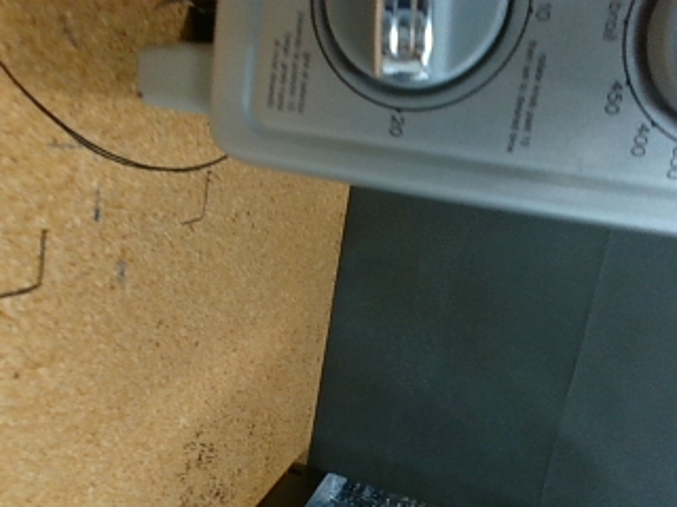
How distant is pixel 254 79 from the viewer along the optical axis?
0.14m

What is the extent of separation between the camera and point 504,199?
0.436ft

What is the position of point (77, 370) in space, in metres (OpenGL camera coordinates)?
(-0.099, -0.044, -0.237)

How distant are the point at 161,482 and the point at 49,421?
0.11 metres

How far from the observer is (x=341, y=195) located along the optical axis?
497 millimetres

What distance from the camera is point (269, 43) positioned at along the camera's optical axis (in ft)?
0.45

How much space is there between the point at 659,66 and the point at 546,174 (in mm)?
28

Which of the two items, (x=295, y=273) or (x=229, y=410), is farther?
(x=295, y=273)

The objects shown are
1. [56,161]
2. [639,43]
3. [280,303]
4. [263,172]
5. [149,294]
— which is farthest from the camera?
[280,303]

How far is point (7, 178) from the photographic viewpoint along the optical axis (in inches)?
7.39

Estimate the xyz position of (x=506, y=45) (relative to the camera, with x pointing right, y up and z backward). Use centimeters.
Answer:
(3.1, 4.0, -12.7)

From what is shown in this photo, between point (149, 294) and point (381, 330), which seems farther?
point (381, 330)

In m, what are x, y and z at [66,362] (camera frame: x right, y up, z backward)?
(-0.099, -0.039, -0.230)

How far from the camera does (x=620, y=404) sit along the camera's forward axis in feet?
1.54

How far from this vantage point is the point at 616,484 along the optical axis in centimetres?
48.4

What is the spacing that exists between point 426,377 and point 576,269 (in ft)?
0.48

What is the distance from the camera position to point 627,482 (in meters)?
0.48

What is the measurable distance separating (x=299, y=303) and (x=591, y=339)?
0.21 meters

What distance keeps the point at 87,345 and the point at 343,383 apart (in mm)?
331

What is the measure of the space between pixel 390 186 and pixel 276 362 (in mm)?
319

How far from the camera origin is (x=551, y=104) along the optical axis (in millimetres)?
127

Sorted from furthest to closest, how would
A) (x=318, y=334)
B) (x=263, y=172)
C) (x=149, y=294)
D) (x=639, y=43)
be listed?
1. (x=318, y=334)
2. (x=263, y=172)
3. (x=149, y=294)
4. (x=639, y=43)

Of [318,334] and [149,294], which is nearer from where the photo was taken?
[149,294]
